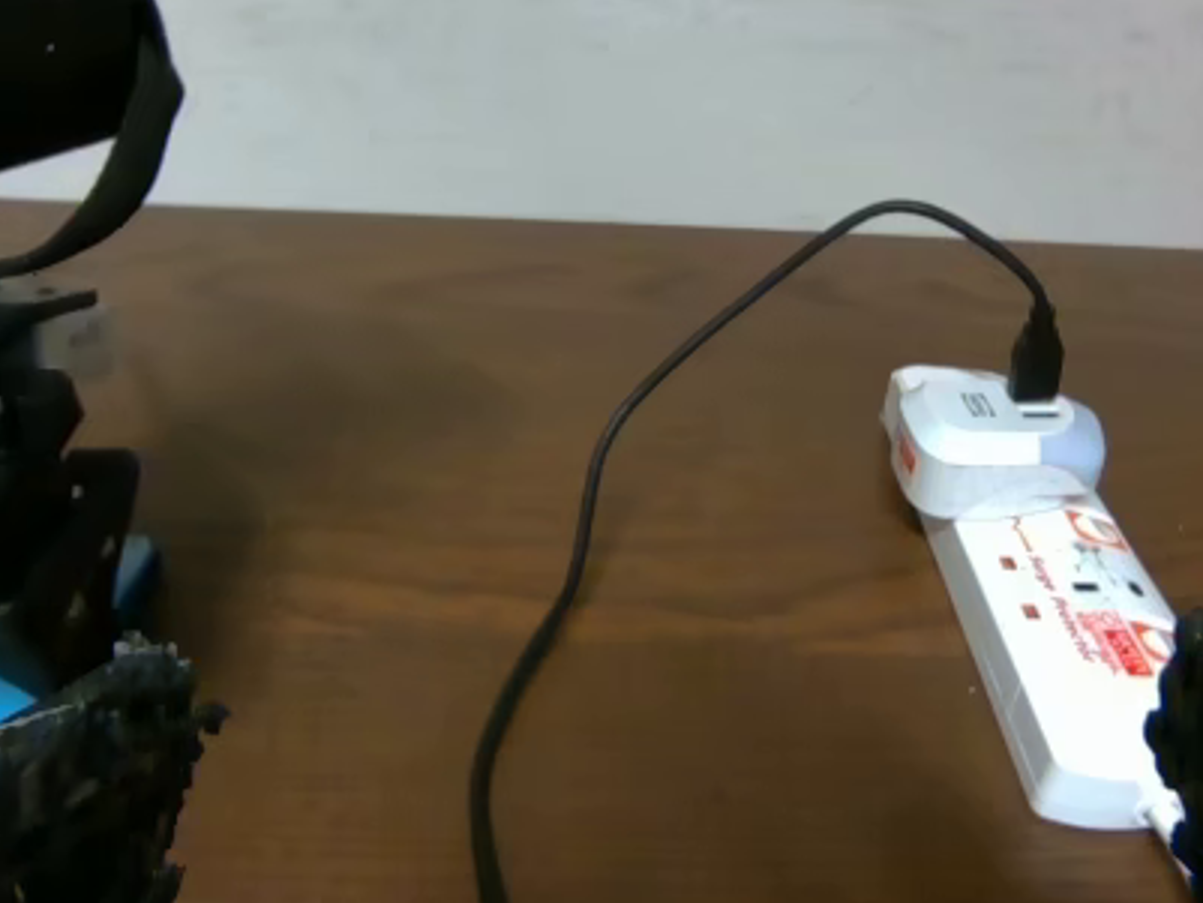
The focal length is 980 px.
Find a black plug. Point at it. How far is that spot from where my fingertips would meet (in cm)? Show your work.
Where the fingertips would meet: at (646, 734), depth ≈ 9.5 cm
Black plug: at (1039, 346), depth ≈ 33.3 cm
Ahead = object depth − fingertip depth = 33.3 − 9.5 = 23.8 cm
Right of the fingertips ≈ 13.4 cm
Down from the fingertips ≈ -4.5 cm
Straight-line distance = √(ahead² + right² + down²) = √(23.8² + 13.4² + (-4.5)²) = 27.7 cm
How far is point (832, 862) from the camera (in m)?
0.255
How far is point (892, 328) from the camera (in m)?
0.508
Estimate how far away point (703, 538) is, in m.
0.363
